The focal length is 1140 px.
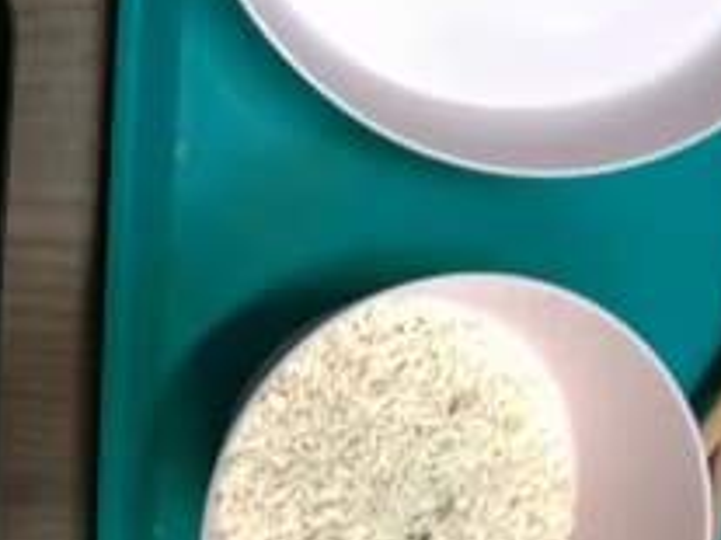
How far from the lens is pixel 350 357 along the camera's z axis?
0.919 feet

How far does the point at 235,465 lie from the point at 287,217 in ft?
0.20

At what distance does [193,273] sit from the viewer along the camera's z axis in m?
0.28

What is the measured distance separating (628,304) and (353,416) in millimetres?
86

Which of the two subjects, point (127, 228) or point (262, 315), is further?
point (262, 315)

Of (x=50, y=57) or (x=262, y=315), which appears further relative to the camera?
(x=262, y=315)

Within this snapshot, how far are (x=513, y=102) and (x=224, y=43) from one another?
2.96 inches

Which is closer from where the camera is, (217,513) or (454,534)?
(217,513)

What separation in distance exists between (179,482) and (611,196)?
136 millimetres

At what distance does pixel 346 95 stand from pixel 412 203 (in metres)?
0.04

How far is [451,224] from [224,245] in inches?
2.35

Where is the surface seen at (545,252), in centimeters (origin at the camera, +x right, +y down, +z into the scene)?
(4.7, -0.5, 30.7)

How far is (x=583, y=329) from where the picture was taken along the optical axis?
0.27 metres

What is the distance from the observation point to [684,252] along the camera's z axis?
320 millimetres

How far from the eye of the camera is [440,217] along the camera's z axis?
0.976 ft

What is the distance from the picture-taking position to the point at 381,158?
0.953ft

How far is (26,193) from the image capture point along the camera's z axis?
26.7cm

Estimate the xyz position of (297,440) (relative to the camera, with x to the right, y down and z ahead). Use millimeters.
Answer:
(-16, 41, 276)

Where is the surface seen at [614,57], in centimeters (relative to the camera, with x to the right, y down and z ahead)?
(6.5, -5.5, 30.1)

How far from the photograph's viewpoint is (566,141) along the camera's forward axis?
0.29 meters

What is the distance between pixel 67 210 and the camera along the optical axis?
271mm
